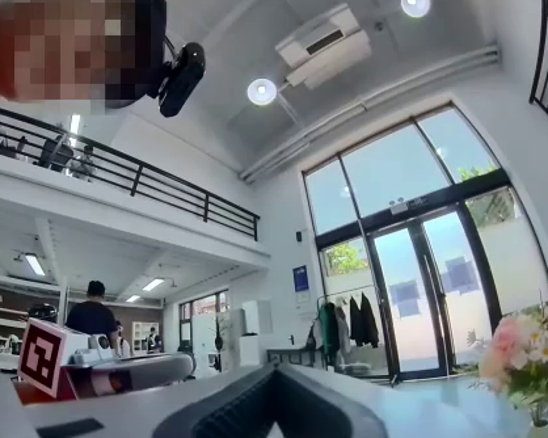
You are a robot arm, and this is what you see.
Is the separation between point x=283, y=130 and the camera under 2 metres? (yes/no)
no
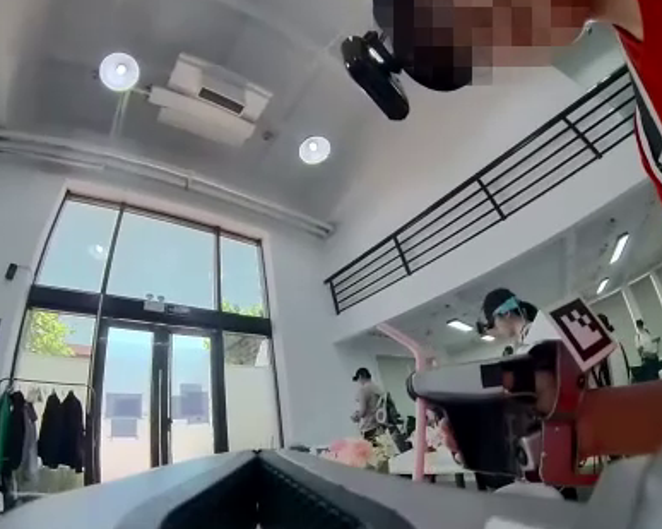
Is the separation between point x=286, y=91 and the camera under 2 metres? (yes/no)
no
